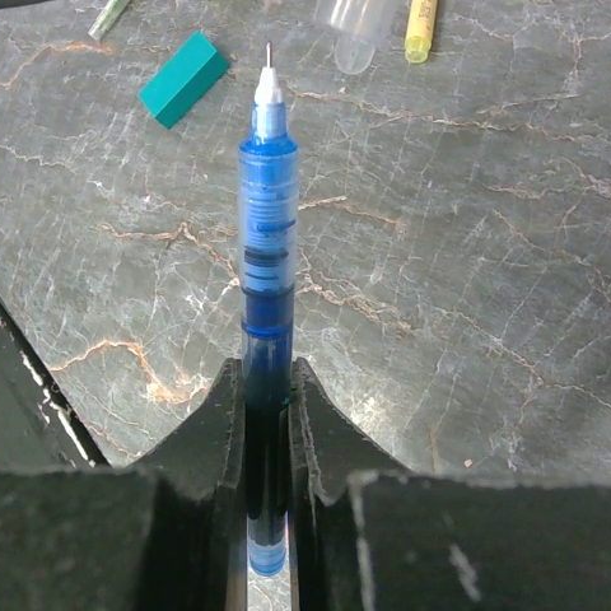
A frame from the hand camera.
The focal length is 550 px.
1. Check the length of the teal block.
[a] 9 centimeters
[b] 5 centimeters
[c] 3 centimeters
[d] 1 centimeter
b
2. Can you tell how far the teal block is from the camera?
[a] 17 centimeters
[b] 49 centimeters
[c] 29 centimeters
c
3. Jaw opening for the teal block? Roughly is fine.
3 centimeters
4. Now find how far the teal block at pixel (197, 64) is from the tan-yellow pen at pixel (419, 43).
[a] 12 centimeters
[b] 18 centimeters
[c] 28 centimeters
a
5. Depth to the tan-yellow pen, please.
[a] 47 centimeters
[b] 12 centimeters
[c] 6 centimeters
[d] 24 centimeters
d
